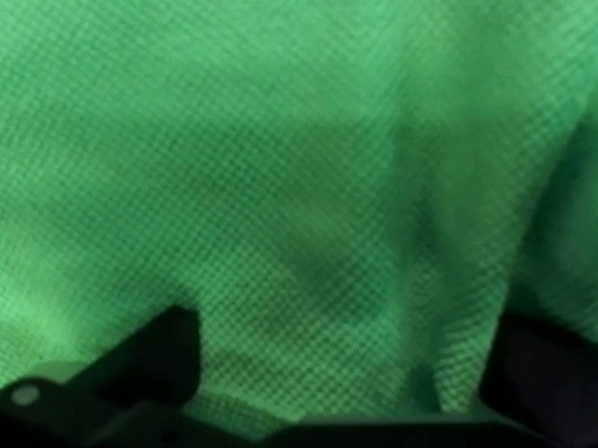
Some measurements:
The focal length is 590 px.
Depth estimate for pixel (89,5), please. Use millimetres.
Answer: approximately 123 mm
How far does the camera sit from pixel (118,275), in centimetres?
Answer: approximately 13.2 cm
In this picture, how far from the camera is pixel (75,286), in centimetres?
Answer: approximately 13.3 cm
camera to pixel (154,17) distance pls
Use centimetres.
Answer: approximately 12.4 cm
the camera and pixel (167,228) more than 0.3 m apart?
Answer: no
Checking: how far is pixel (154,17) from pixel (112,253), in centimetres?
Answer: approximately 5.3 cm
